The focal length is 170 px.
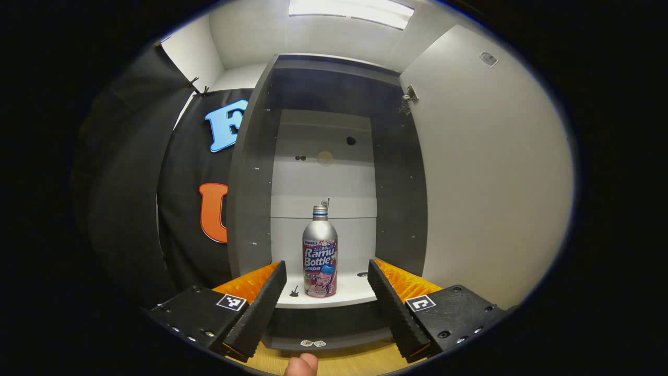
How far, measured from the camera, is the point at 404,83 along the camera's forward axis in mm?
318

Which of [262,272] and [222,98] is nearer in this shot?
[262,272]

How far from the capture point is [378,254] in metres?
0.493

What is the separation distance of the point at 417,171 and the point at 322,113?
43.0cm

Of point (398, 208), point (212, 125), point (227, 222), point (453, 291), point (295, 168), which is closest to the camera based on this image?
point (453, 291)

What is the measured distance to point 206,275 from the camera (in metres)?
0.472

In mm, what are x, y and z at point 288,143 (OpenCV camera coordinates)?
(-146, -174, 516)

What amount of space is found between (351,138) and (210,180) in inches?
24.63

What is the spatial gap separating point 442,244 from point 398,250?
0.174m

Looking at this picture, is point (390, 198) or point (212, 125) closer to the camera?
point (390, 198)

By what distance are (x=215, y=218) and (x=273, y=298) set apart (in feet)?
2.066

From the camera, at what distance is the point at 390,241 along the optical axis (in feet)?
1.421

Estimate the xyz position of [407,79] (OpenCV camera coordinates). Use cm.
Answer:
(19.0, -31.8, 30.1)

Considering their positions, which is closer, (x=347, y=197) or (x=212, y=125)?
(x=347, y=197)

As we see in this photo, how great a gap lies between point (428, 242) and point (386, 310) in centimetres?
24.2

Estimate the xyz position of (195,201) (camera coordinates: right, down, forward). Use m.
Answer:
(-0.590, 0.056, 0.542)

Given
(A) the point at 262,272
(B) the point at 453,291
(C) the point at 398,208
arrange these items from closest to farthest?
1. (B) the point at 453,291
2. (A) the point at 262,272
3. (C) the point at 398,208

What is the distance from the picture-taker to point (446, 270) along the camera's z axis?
0.205 metres

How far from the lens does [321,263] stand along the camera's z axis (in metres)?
0.243

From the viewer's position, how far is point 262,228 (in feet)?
1.170

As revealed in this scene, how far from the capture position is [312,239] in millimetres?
251

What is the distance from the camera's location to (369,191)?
53.7 centimetres

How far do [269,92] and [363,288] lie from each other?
1.722 feet
